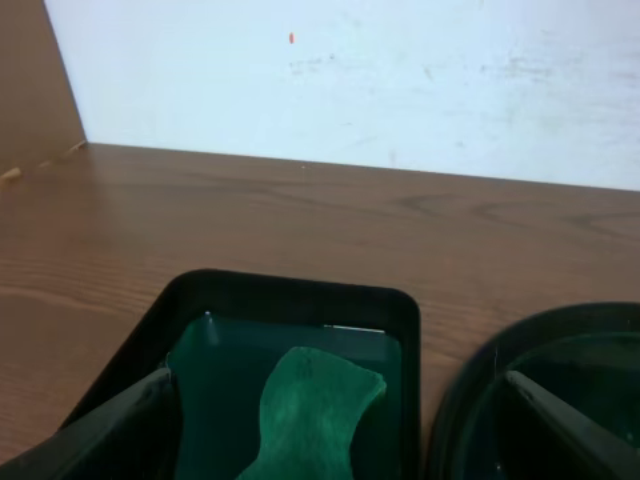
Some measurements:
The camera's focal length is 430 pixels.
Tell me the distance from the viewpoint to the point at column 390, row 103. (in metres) 0.56
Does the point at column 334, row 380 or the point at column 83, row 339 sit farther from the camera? point at column 83, row 339
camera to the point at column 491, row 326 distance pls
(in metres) 0.34
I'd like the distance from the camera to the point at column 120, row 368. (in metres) 0.28
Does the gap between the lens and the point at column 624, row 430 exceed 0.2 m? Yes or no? Yes.
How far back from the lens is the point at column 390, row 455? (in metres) 0.25
